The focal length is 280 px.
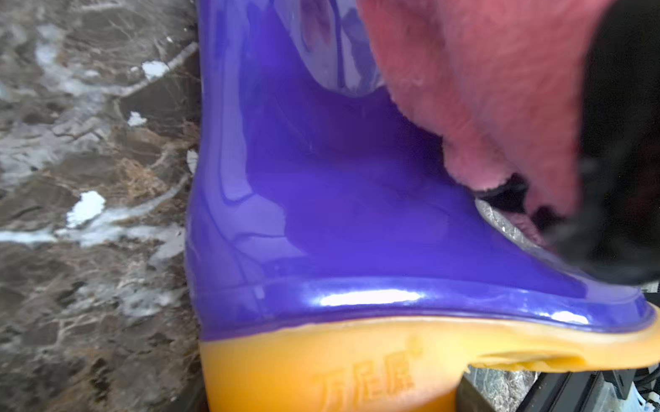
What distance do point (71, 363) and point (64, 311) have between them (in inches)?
0.57

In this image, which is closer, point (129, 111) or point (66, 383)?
point (66, 383)

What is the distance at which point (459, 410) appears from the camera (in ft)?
0.246

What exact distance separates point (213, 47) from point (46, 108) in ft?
0.205

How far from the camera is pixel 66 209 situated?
89mm

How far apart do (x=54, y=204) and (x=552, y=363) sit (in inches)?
6.75

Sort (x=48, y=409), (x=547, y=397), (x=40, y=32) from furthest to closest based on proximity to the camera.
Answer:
(x=547, y=397) → (x=40, y=32) → (x=48, y=409)

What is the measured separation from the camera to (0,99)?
0.088 meters

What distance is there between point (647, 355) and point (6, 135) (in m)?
0.228

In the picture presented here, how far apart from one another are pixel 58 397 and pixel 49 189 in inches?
2.32

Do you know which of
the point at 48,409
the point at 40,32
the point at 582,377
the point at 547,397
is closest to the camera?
the point at 48,409

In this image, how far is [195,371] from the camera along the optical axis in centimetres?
9.6

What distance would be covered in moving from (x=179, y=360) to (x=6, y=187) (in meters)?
0.072

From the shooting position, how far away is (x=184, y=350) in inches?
3.79

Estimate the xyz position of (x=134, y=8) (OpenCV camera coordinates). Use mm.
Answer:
(-80, -76, 118)

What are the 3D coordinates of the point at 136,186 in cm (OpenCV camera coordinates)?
(-7.0, -0.7, 10.2)

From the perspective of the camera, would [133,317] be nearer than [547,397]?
Yes

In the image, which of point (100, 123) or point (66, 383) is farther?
point (100, 123)

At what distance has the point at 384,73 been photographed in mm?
87

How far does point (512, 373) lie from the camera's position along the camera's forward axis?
198mm

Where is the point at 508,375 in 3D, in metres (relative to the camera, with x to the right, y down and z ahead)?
(0.127, 0.113, 0.196)

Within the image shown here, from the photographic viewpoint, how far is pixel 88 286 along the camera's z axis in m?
0.087

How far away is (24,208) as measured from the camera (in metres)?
0.084
